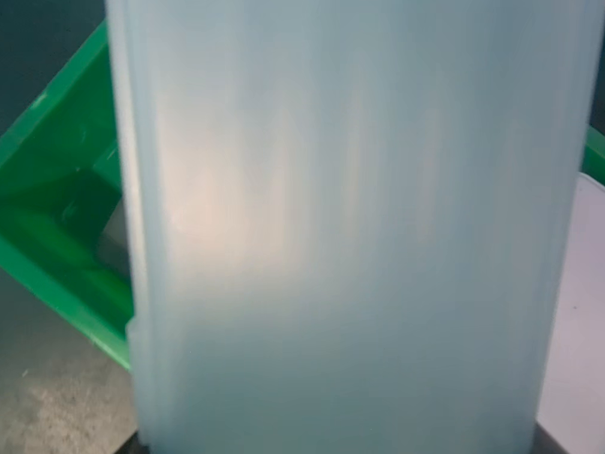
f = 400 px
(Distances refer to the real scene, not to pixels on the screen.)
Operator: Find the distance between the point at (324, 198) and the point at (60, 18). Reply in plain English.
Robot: The segment joining the point at (324, 198) and the point at (60, 18) has a length of 31.6 centimetres.
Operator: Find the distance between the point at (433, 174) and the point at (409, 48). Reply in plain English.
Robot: The segment joining the point at (433, 174) and the point at (409, 48) has a length of 1.8 centimetres.
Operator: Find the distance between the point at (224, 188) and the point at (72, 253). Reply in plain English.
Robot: The segment joining the point at (224, 188) and the point at (72, 253) has a length of 21.4 centimetres.
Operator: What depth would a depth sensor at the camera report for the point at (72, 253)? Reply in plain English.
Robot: Relative to the camera, the point at (72, 253) sits at a depth of 24.3 centimetres.
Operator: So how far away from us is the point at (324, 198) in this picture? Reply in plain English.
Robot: Along the camera's viewing axis, the point at (324, 198) is 6.6 centimetres out.
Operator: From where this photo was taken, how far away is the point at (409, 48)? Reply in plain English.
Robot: From the viewpoint of this photo, the point at (409, 48) is 6.1 centimetres away.
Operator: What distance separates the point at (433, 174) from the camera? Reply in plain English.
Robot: From where the picture was taken, the point at (433, 174) is about 6.4 centimetres away.
